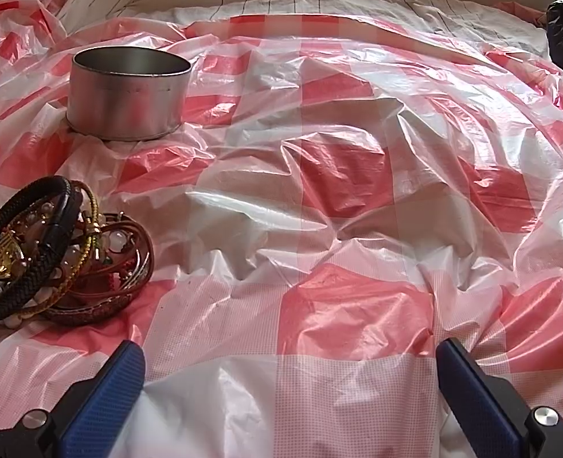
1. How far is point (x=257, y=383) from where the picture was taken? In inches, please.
3.6
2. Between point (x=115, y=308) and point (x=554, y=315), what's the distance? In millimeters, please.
187
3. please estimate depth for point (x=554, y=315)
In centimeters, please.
11.2
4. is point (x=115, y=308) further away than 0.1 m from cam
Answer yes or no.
yes
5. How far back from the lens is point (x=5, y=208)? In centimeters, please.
15.1
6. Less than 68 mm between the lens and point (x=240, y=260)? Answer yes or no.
no
